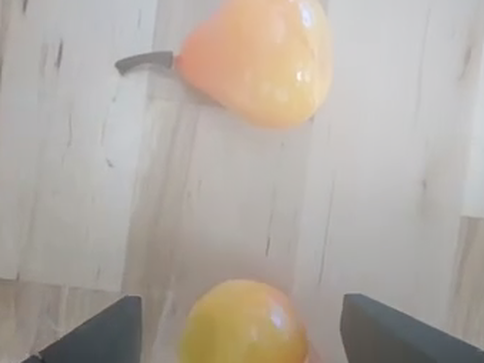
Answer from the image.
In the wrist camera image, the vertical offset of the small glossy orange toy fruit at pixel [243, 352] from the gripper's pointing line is 3 millimeters down.
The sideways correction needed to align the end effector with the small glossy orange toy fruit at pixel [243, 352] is 3 millimeters to the left.
